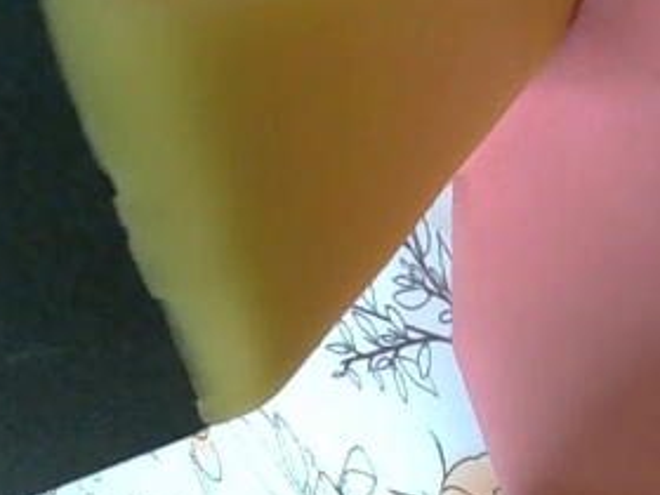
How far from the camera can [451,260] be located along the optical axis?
0.088 meters

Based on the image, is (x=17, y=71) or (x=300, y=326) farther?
(x=300, y=326)

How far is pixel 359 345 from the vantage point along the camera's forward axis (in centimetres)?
10.7

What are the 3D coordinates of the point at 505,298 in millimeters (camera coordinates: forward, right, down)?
(83, 16, 5)

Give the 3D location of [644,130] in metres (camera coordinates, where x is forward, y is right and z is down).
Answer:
(0.065, 0.023, -0.009)

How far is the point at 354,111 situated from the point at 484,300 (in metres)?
0.042

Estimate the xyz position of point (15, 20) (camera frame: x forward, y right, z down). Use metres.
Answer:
(0.033, -0.010, -0.008)

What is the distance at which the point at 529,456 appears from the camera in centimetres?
8.7

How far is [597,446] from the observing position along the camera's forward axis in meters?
0.078

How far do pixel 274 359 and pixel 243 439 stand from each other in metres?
0.090

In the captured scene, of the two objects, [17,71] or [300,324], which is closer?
[17,71]

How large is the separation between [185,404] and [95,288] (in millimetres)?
13

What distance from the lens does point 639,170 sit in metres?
0.066

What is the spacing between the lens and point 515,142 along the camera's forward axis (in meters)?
0.077

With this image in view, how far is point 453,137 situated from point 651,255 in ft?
0.063

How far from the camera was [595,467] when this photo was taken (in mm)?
79

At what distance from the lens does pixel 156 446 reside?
0.059 meters

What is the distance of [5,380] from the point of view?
0.049 metres

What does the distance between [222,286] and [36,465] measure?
0.063ft
